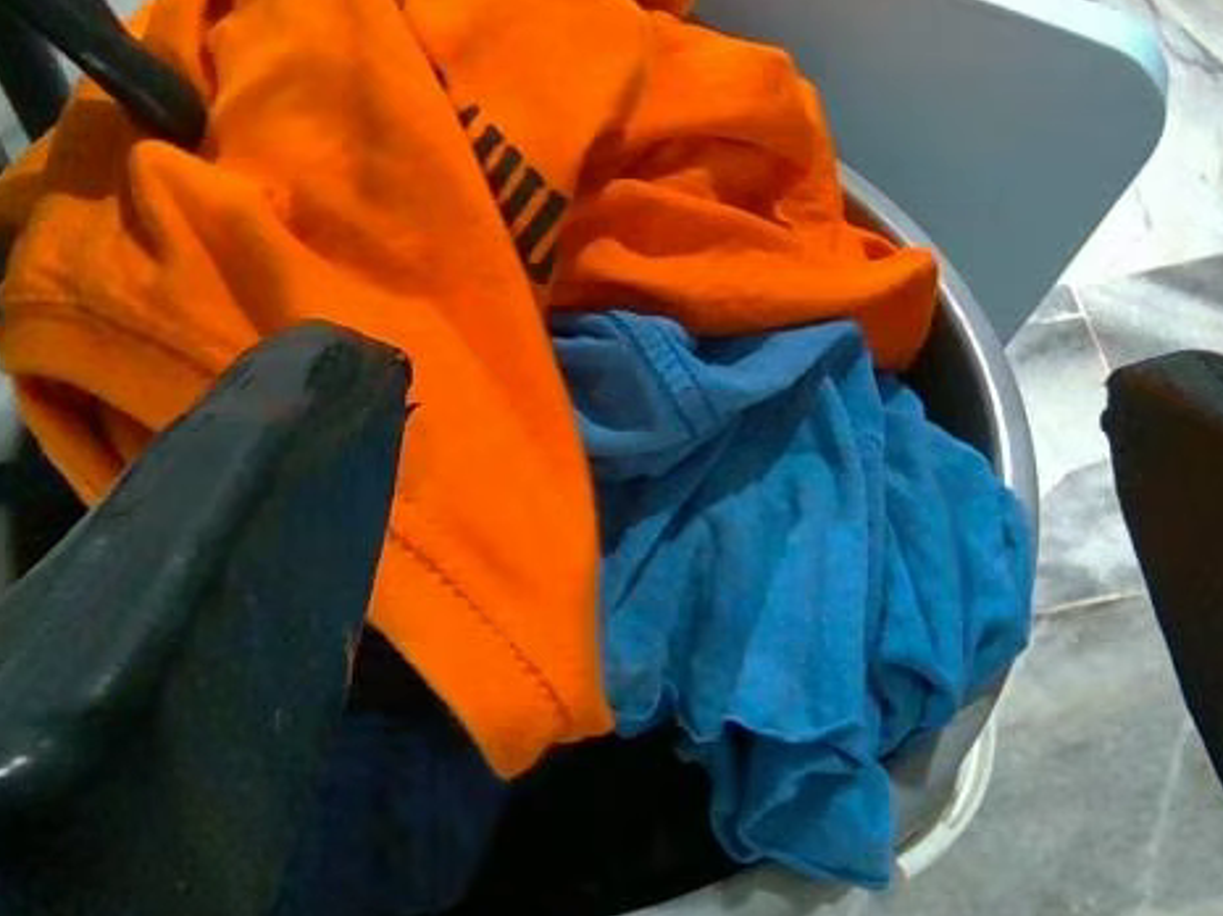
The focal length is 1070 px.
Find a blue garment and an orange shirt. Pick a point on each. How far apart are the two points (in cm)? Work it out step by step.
Blue garment: at (816, 559), depth ≈ 26.7 cm
Orange shirt: at (477, 125), depth ≈ 23.5 cm
Gap across the image ≈ 12.9 cm
Depth gap = 26.7 - 23.5 = 3.2 cm
Distance = sqrt(gap across the image^2 + depth gap^2) = sqrt(12.9^2 + 3.2^2) = 13.3 cm
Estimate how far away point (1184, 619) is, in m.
0.089
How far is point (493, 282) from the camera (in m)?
0.223
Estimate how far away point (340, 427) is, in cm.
8.3
